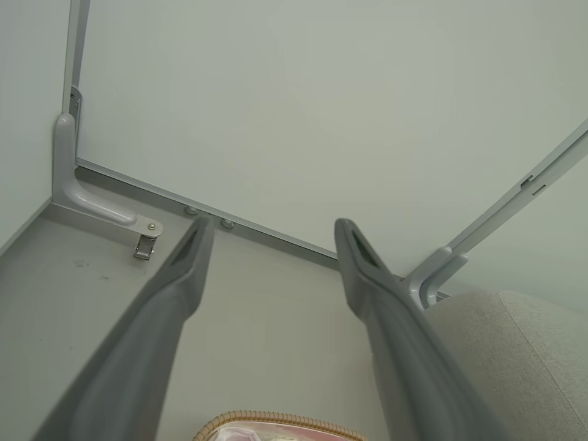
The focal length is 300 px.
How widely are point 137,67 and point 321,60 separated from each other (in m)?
0.334

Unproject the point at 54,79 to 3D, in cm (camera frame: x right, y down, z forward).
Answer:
(-33.6, -19.8, 37.2)

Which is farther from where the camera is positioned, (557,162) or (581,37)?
(557,162)

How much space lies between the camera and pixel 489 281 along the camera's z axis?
0.971 m

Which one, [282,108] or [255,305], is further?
[255,305]

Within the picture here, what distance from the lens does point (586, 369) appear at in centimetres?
47.8

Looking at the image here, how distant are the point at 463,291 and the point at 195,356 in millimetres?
855

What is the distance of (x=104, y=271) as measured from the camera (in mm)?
552

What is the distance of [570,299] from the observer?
1.062 m

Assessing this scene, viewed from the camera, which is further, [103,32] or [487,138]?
[487,138]

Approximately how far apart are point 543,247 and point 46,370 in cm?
118.5

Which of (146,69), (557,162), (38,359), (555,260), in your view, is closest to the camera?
(38,359)

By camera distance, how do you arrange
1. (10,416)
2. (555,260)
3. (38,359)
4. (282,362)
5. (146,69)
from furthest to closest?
1. (555,260)
2. (282,362)
3. (146,69)
4. (38,359)
5. (10,416)

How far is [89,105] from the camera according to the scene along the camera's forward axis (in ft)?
1.748

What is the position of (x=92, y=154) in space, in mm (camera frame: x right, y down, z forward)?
(-437, -145, 600)

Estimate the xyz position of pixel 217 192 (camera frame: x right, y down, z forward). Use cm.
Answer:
(-18.0, -6.6, 69.2)

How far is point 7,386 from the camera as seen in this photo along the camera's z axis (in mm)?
365

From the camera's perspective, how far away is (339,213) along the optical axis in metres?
0.757

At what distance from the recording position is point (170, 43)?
48.3 cm

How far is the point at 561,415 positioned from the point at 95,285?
0.762 metres

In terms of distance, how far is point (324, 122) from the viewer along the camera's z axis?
60.4 centimetres

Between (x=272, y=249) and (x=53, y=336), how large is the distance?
0.535 metres

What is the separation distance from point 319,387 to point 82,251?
55.6cm
